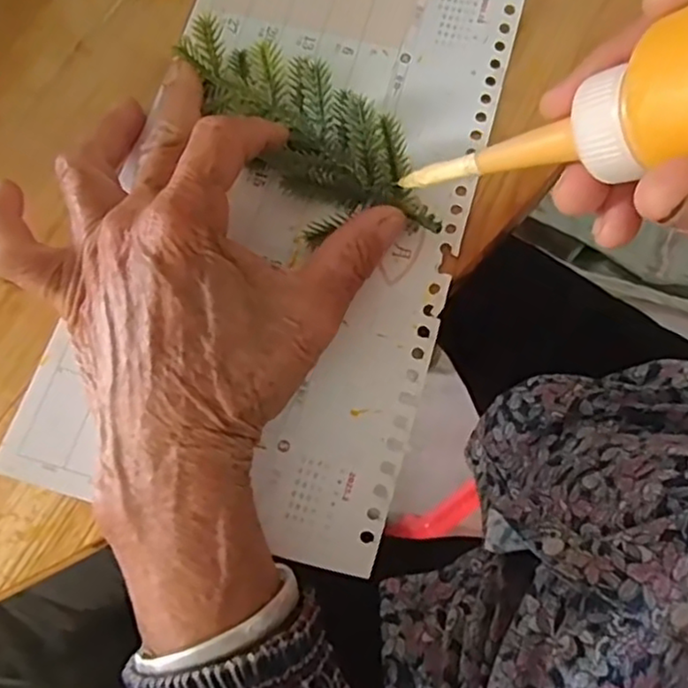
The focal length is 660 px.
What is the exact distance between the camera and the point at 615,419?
1.361ft

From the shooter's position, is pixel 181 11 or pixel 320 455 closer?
pixel 320 455

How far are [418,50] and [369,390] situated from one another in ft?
0.480

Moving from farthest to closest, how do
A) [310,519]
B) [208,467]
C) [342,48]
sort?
1. [342,48]
2. [310,519]
3. [208,467]

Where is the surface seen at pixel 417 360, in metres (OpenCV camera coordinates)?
(0.028, 0.006, 0.248)

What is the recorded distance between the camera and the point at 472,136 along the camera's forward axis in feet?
0.866

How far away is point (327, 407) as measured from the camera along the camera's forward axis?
0.247 metres

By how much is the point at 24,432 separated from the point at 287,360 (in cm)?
10.7

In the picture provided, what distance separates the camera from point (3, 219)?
9.44 inches

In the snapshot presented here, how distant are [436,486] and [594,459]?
1.836ft

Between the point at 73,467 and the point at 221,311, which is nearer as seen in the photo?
the point at 221,311

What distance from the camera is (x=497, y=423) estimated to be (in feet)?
1.559

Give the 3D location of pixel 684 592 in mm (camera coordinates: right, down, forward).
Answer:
(153, 111, 299)

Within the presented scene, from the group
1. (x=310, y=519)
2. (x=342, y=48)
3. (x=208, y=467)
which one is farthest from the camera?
(x=342, y=48)

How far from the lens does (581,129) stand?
0.169 m

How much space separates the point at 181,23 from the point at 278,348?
0.551 ft

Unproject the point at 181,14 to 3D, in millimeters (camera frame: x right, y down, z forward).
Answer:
(-72, -146, 288)

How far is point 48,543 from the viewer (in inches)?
9.71

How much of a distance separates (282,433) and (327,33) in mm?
171

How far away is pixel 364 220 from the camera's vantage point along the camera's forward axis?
24.0 centimetres

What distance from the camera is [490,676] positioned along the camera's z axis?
385 millimetres

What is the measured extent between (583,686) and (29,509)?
0.257 meters
